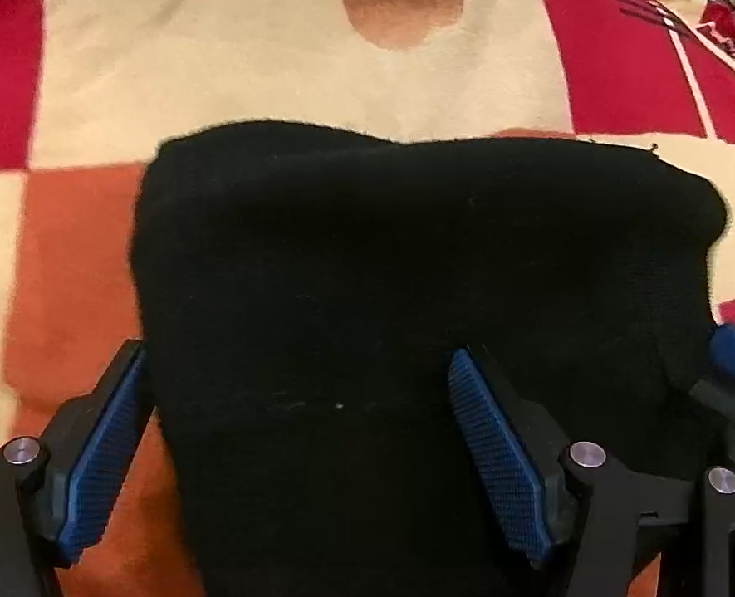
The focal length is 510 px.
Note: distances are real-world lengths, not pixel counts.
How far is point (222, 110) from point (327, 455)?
0.140 m

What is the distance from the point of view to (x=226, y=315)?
0.349 ft

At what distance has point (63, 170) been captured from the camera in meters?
0.160

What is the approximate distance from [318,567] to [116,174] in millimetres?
148

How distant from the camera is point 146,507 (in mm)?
124

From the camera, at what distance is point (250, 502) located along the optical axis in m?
0.097

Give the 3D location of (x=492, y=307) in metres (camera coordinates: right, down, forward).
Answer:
(0.034, 0.003, 0.137)

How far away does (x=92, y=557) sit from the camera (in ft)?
0.368

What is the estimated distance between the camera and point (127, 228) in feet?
0.526

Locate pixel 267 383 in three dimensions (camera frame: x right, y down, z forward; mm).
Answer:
(-21, 18, 104)

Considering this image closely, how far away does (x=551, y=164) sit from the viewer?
138 millimetres

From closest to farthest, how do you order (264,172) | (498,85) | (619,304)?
(264,172), (619,304), (498,85)

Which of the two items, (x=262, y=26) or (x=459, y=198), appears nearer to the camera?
(x=459, y=198)

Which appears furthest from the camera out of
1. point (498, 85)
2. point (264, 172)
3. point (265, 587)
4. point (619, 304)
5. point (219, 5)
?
point (498, 85)

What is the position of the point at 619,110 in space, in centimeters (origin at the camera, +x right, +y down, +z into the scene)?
(14.0, -9.5, 24.0)

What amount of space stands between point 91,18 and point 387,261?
164 millimetres

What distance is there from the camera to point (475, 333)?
133 millimetres

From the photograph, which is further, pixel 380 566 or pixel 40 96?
pixel 40 96

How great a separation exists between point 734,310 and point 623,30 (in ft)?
0.582

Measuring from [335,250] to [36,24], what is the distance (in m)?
0.173

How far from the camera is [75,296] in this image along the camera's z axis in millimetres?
144

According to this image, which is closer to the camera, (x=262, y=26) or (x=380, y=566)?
(x=380, y=566)

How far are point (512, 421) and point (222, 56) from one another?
17.2cm
